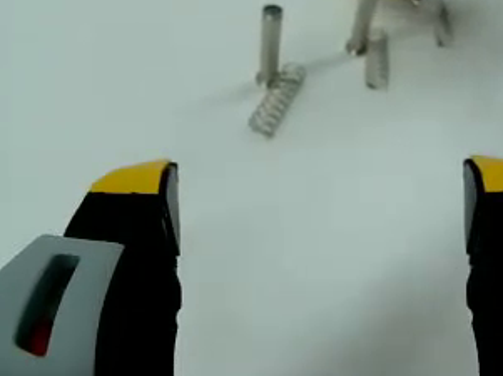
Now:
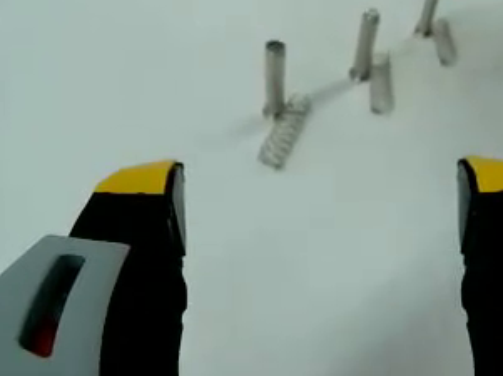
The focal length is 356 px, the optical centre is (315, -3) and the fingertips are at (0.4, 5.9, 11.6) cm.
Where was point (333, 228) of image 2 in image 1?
[323, 201]
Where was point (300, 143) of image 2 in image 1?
[293, 112]
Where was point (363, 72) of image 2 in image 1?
[360, 46]
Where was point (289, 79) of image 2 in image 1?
[285, 47]
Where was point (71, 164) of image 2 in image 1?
[60, 131]
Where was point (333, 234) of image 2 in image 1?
[323, 208]
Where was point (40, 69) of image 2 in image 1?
[35, 29]
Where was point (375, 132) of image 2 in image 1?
[369, 107]
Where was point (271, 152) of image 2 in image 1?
[262, 119]
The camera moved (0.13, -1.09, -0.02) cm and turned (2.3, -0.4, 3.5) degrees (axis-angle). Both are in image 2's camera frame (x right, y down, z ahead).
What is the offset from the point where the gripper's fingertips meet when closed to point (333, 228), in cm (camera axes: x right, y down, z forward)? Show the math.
Same point in image 1: (323, 201)
Lens distortion: too large to triangulate
Depth by eye ≈ 16.1 cm
Right of the camera ≈ 1.0 cm
Down from the camera ≈ 12.3 cm
From the fingertips = (right, down, depth) − fingertips = (1.0, 12.3, 16.1) − (0.4, 5.9, 11.6) = (0.6, 6.4, 4.5) cm
Between the fingers? no
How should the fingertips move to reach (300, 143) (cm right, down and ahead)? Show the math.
Same point in image 1: (293, 112)
Lens distortion: too large to triangulate
Depth by eye ≈ 21.0 cm
Right of the camera ≈ -0.9 cm
Down from the camera ≈ 9.2 cm
From the fingertips = (right, down, depth) − fingertips = (-0.9, 9.2, 21.0) − (0.4, 5.9, 11.6) = (-1.3, 3.3, 9.4) cm
Between the fingers? no
